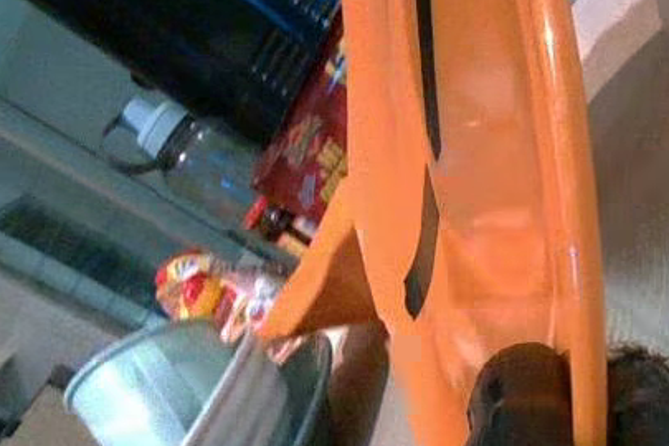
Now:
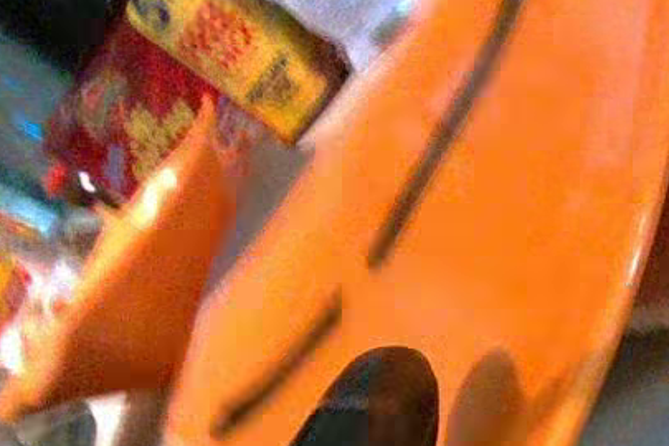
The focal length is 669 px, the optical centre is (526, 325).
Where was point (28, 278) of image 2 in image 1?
[234, 295]
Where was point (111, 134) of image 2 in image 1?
[307, 165]
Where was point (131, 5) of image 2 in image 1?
[329, 62]
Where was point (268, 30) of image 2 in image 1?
hidden
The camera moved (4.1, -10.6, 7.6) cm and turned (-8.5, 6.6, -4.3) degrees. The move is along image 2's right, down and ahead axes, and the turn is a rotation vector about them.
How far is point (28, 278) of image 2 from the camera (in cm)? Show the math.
In image 1: (234, 295)
Lens distortion: small
Without the rotation = (234, 295) rotated by (8.5, -6.6, 4.3) degrees = (137, 162)
Disparity in y = 162 - 278 = -116 px
Pixels from centre = 162 - 325 = -163 px
Depth = (focal length * move down - pixels from centre * move ahead) / disparity = (669 * (-10.6) - (-163) * 7.6) / (-116) = (-7091.4 - (-1238.8)) / (-116) = -5852.6 / (-116) = 50.5 cm
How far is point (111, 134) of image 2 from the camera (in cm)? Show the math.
In image 1: (307, 165)
Lens distortion: small
Without the rotation = (307, 165) rotated by (8.5, -6.6, 4.3) degrees = (222, 24)
Disparity in x = 222 - 111 = 111 px
Pixels from centre = 222 - 526 = -304 px
Depth = (focal length * move right - pixels from centre * move ahead) / disparity = (669 * 4.1 - (-304) * 7.6) / 111 = (2742.9 - (-2310.4)) / 111 = 5053.3 / 111 = 45.5 cm
